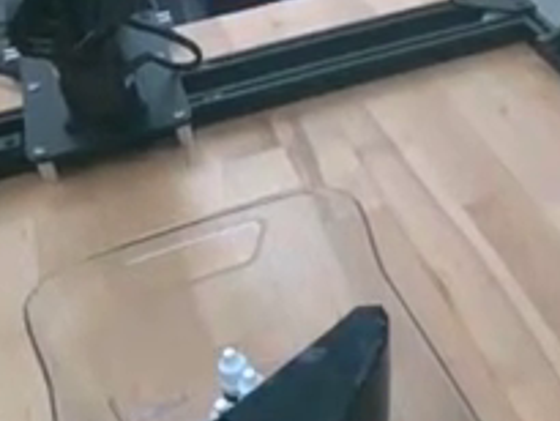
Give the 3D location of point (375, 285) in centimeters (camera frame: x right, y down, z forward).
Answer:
(6.3, 4.8, 56.6)

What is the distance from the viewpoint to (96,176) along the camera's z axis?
0.718 meters

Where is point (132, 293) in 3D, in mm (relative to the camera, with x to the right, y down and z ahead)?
(-93, 55, 602)

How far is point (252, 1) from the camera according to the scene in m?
2.948

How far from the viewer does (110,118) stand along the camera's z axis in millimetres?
727

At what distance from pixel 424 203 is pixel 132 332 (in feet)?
0.707

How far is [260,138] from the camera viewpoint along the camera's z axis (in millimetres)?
725

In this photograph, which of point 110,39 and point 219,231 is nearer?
point 219,231

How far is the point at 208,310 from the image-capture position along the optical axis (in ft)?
1.886

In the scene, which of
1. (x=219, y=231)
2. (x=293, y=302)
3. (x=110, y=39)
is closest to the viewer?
(x=293, y=302)

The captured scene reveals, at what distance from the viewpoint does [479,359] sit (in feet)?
1.652

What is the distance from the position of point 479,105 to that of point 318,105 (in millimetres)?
136

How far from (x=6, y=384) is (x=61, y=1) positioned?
0.266m

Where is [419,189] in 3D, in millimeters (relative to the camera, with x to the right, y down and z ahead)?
(103, -15, 639)

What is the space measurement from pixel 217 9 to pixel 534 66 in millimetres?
2285

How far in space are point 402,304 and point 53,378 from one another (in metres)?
0.213

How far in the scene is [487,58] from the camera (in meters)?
0.768

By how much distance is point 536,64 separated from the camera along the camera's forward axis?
75.0 cm

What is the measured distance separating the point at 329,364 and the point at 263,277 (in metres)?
0.508

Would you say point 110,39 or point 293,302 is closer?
point 293,302

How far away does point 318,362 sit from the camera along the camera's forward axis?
0.086m

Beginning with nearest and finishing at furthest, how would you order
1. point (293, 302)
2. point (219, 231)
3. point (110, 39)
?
point (293, 302) → point (219, 231) → point (110, 39)
